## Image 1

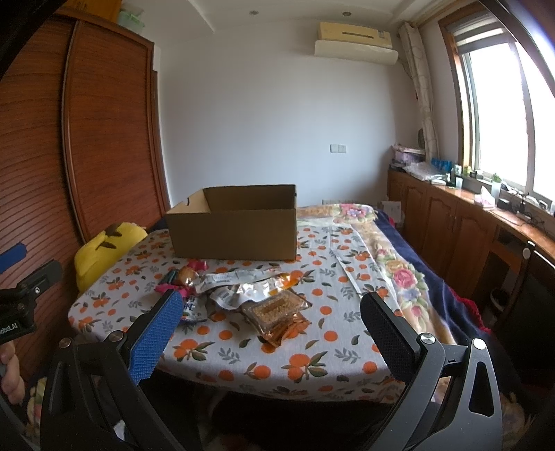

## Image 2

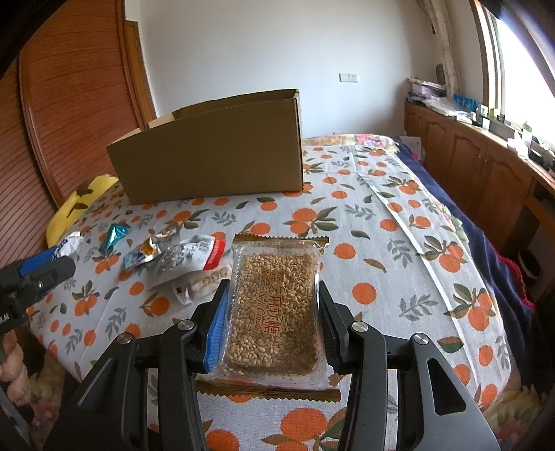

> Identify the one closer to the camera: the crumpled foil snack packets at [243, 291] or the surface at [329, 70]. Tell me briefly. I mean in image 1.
Going with the crumpled foil snack packets at [243, 291].
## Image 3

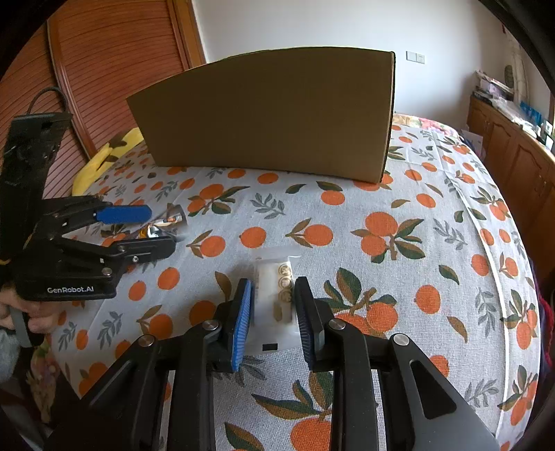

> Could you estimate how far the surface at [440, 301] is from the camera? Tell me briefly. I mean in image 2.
Somewhere near 13 cm.
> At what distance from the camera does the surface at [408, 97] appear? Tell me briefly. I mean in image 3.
I'd say 131 cm.
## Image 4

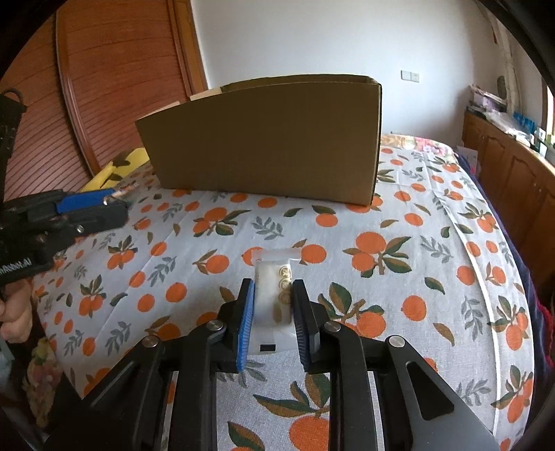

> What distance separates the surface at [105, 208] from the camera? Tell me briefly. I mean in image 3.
It's roughly 15 cm from the lens.
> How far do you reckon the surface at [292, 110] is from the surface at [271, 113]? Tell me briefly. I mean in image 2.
Best guess: 2 cm.
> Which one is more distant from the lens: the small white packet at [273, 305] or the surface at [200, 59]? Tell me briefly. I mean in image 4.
the surface at [200, 59]
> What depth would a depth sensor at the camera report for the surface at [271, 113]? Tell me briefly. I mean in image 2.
It's 21 cm away.
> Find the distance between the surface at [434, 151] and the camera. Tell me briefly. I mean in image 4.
Somewhere near 84 cm.
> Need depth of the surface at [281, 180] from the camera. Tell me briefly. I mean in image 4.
Roughly 22 cm from the viewpoint.
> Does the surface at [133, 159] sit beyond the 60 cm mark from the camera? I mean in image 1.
yes
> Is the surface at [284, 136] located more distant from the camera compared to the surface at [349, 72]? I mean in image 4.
no
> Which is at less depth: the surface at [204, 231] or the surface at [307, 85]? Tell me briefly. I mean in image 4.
The surface at [307, 85], by the look of it.
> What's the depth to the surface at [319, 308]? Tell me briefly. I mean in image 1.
Maybe 33 cm.
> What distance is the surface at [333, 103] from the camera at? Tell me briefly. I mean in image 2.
Roughly 168 cm.
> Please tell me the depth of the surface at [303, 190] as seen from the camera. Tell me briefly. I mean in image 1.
Close to 226 cm.
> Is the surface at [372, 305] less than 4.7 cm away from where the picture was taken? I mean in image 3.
no
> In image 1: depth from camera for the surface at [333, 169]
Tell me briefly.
Approximately 213 cm.
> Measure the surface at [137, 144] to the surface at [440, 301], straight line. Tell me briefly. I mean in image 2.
Looks like 39 cm.
